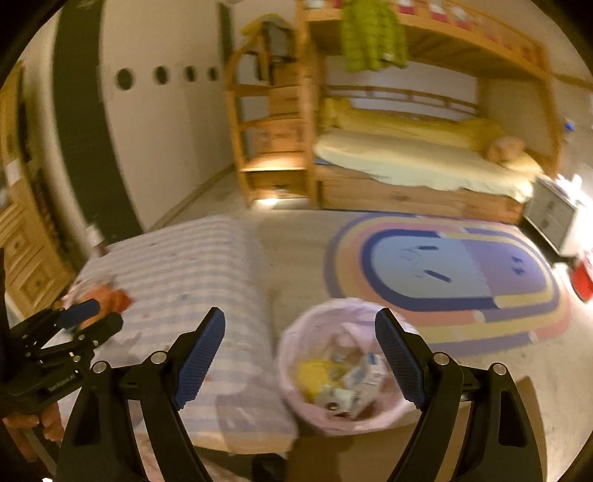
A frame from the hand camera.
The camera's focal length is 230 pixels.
**distance camera the point at (238, 60)
In inches, please.**
38.6 inches

**What's the depth to the point at (408, 378)? In inches, please.**
2.8 inches

**If you stretched a string from the point at (238, 60) straight to the point at (310, 334), how long would it be? In inches, please.**
58.3 inches

**I need to know which of the point at (467, 228) and the point at (359, 275) is farther from the camera.**
The point at (467, 228)

**How far apart, point to point, are the point at (359, 275) and the point at (408, 378)? In inches, please.**
33.8 inches

**Which would the camera see as farther away: the point at (157, 264) or the point at (225, 105)?**
The point at (225, 105)

